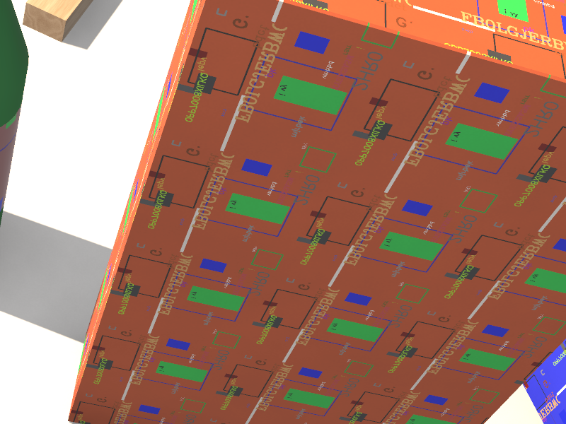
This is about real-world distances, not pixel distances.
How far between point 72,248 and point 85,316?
44 mm

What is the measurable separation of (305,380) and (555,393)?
0.187 m

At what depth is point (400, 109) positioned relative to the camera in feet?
1.145

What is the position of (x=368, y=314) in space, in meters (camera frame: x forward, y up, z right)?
(0.439, -0.042, 0.036)

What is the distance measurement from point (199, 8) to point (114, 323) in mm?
172

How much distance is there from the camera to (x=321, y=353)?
0.464 m

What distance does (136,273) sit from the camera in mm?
426

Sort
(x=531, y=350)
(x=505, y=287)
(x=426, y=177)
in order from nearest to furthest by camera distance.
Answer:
(x=426, y=177) → (x=505, y=287) → (x=531, y=350)

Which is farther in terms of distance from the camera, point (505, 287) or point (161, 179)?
point (505, 287)

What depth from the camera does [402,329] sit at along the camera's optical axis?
44.6cm

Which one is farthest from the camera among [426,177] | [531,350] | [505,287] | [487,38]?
[531,350]

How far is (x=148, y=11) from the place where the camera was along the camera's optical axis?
72.6 centimetres

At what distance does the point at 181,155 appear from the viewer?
1.218 ft

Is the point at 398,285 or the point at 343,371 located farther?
the point at 343,371

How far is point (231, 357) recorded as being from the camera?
470 millimetres

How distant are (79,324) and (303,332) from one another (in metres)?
0.158

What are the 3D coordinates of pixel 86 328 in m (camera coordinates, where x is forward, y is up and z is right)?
(0.559, -0.061, -0.103)

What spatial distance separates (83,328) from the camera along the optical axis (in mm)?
558

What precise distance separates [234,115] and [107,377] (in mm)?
184

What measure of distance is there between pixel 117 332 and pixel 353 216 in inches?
5.09

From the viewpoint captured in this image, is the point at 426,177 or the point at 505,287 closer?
the point at 426,177

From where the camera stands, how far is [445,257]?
1.336 ft

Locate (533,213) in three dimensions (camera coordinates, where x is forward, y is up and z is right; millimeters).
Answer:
(385, 0, 91)
